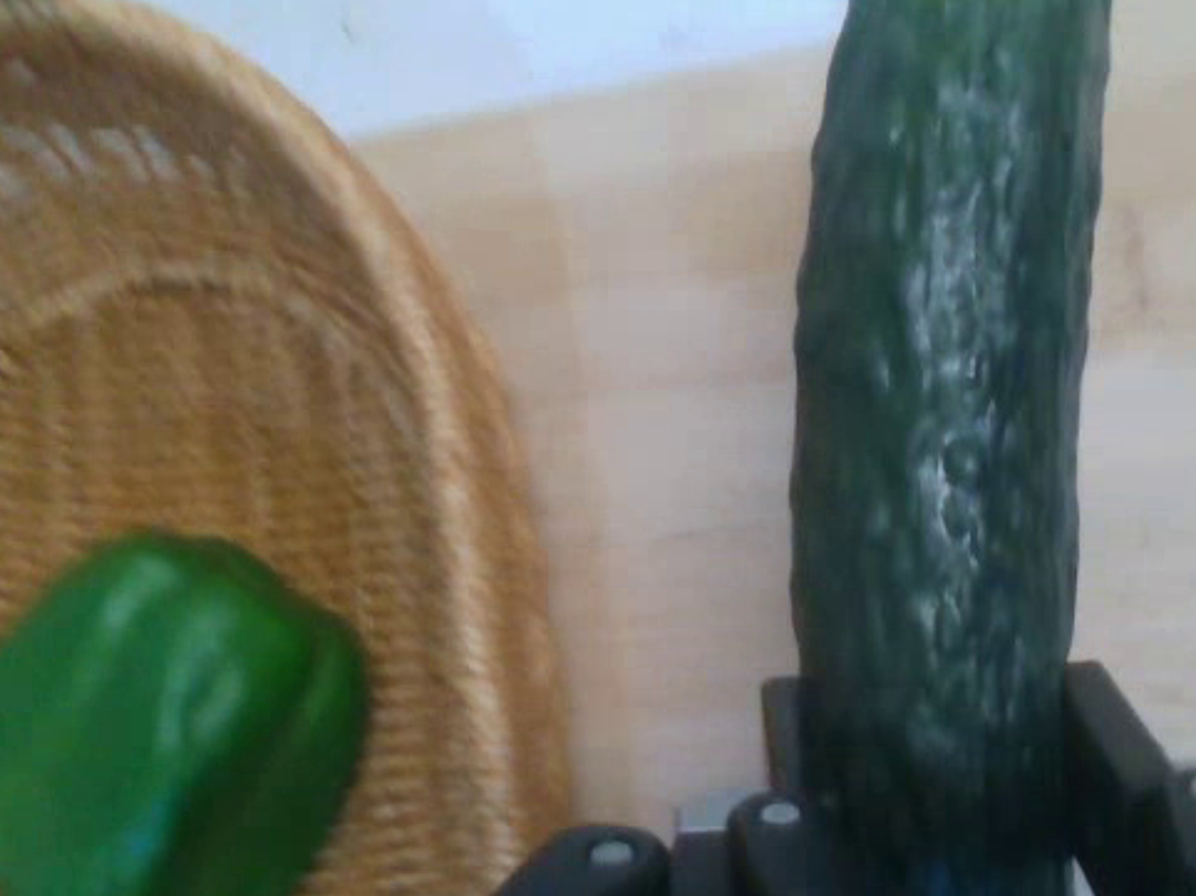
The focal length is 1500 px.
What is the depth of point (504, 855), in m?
0.257
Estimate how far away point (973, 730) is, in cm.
16.5
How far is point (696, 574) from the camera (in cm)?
32.7
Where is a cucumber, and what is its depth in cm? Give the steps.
Location: (956, 160)
Edge pixels: (796, 442), (1076, 453)
Size in pixels = √((1076 - 796)² + (453 - 442)²) = 280 px
Real size ≈ 3.3 cm
Distance from the camera = focal length × real size / size in pixels = 1500 × 3.3 / 280 = 17.7 cm
